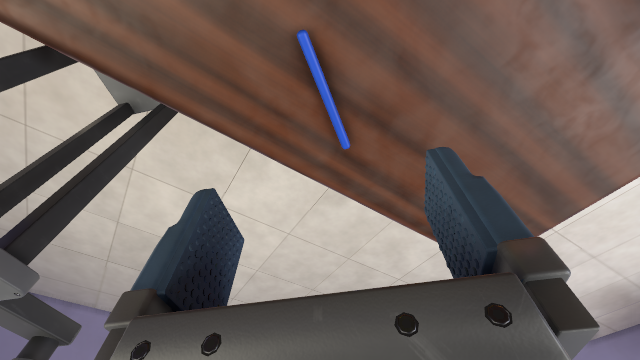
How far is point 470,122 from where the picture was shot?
0.984 ft

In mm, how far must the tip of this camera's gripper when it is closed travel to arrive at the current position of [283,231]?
1456

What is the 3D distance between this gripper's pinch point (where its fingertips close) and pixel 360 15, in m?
0.19

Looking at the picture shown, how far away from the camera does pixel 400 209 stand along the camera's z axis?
1.250ft

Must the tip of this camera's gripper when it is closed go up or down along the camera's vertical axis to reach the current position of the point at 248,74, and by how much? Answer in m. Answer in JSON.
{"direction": "up", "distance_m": 0.114}

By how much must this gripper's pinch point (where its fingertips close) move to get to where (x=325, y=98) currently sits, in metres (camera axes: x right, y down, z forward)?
(0.004, -0.092, 0.143)

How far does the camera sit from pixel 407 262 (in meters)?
1.72

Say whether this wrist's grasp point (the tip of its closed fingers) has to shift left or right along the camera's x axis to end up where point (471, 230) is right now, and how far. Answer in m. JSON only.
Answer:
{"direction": "right", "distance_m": 0.043}

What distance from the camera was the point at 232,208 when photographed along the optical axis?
143.5 centimetres

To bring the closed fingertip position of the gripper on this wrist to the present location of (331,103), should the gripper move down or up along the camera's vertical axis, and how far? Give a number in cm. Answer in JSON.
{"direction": "up", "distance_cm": 8.8}

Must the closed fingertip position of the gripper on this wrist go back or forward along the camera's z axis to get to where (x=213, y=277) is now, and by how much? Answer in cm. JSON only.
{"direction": "back", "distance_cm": 1.9}

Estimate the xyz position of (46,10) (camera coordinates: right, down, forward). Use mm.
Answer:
(-236, -147, 236)

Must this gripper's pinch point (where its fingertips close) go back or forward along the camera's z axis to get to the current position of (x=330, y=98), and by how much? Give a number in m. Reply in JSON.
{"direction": "forward", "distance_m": 0.144}

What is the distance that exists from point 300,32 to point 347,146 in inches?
4.90

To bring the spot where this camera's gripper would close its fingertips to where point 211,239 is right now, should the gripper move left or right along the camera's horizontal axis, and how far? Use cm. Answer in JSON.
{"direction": "left", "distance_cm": 4.8}

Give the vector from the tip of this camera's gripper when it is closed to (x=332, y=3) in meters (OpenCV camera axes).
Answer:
(0.009, -0.160, 0.102)

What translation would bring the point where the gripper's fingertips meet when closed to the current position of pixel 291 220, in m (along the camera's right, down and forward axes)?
(-0.157, 0.211, 1.358)

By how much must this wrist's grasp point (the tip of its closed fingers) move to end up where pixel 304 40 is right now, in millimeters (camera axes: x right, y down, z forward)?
(-16, -133, 111)
